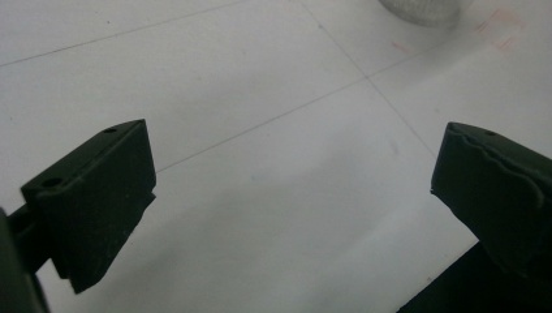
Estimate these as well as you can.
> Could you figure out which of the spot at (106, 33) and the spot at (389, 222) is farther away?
the spot at (106, 33)
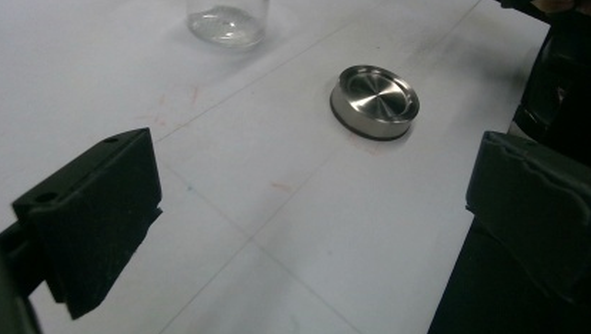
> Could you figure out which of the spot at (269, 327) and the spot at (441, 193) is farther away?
the spot at (441, 193)
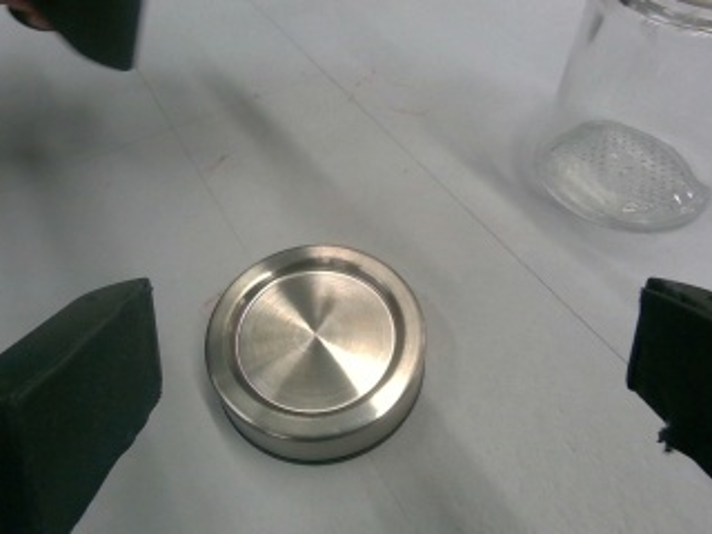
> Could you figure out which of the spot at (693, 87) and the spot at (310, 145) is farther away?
the spot at (310, 145)
